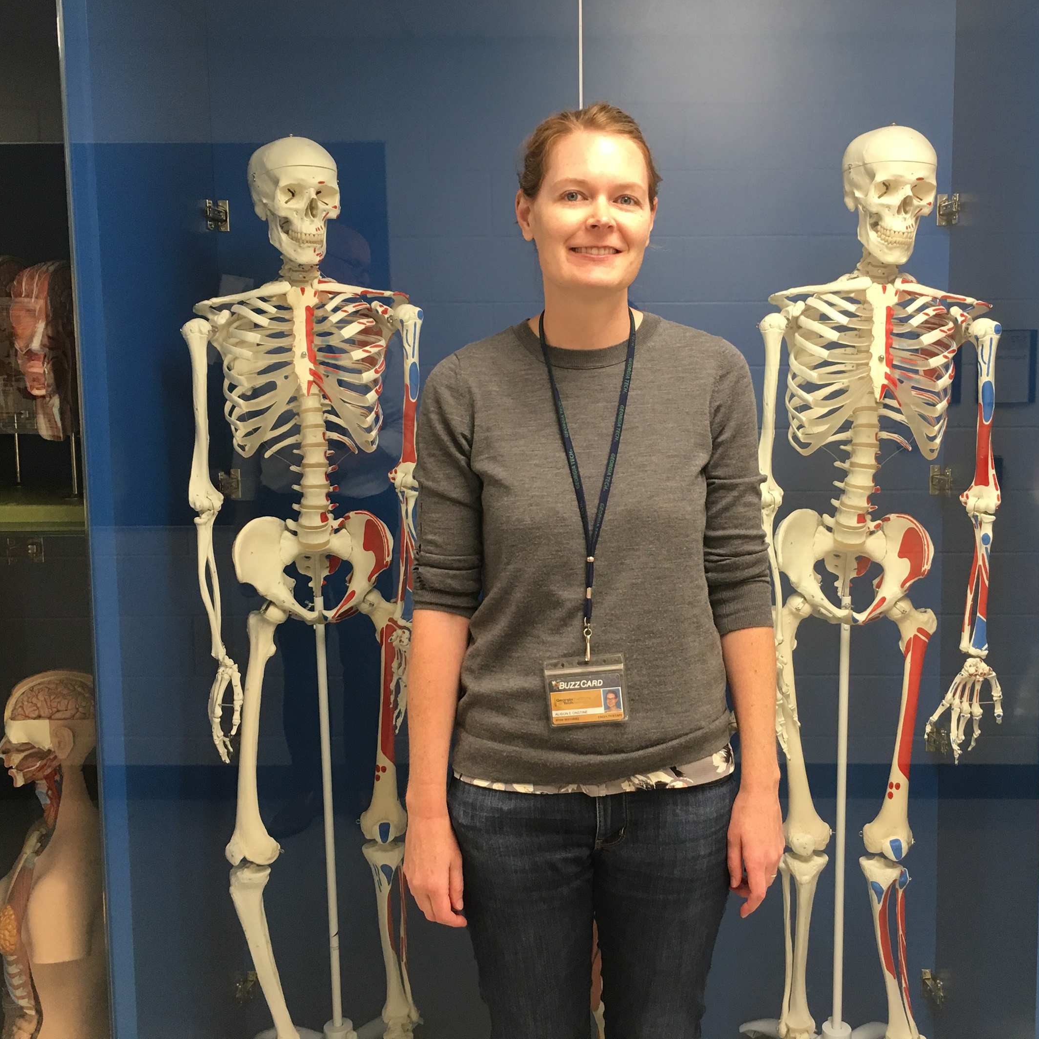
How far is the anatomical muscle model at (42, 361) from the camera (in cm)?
220.5
